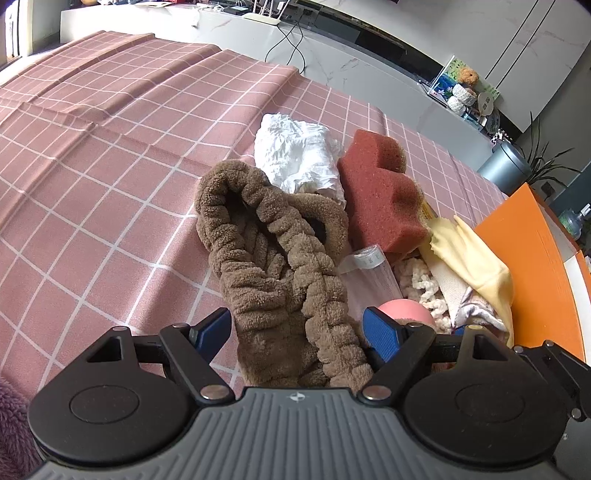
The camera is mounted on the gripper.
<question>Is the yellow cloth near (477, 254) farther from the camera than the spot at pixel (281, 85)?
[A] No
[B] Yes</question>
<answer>A</answer>
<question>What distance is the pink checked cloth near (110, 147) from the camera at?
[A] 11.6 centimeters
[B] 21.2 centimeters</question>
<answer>B</answer>
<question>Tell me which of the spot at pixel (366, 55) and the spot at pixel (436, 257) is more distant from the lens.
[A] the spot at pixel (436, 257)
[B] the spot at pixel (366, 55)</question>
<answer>B</answer>
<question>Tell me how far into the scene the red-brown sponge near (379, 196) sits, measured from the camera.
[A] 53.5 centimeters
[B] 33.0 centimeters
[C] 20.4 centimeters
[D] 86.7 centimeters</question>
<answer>C</answer>
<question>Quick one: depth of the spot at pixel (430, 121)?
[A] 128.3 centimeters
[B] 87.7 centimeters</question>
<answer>A</answer>
